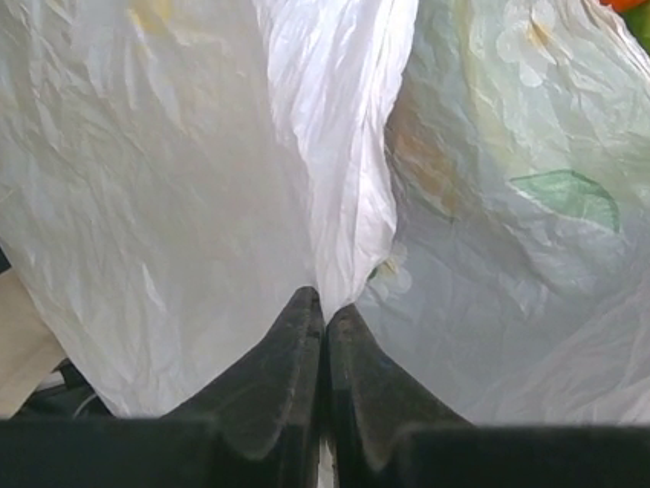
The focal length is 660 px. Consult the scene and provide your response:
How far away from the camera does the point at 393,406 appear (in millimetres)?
83

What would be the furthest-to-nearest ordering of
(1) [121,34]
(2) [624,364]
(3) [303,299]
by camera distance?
(2) [624,364]
(1) [121,34]
(3) [303,299]

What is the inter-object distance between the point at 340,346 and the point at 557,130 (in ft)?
0.800

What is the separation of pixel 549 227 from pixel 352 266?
0.219 metres

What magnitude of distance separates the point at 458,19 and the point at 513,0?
26 mm

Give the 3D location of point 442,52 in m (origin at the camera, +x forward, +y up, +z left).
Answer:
(0.307, 0.090, -0.055)

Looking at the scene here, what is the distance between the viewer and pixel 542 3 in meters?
0.297

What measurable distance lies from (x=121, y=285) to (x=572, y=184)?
0.721 ft

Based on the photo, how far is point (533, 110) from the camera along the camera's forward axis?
0.312 meters

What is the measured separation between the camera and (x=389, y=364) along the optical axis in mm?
99

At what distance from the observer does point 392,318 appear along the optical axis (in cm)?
39.9

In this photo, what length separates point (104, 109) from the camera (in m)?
0.272

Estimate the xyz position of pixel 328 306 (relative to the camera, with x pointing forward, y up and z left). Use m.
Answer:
(0.132, -0.012, -0.001)

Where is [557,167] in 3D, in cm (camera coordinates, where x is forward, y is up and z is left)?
(31.7, 3.7, -11.3)

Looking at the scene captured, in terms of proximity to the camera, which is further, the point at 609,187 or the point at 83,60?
the point at 609,187

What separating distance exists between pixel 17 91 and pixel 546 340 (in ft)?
0.918

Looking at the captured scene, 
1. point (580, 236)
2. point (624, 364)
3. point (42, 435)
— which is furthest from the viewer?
point (580, 236)

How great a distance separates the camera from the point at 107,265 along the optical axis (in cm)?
30.8

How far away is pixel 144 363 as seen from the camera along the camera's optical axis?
316 millimetres

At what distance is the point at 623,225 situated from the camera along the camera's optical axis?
309mm

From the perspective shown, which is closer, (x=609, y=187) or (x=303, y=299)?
(x=303, y=299)

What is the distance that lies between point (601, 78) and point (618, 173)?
0.045 metres

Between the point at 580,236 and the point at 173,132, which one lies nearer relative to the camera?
the point at 173,132
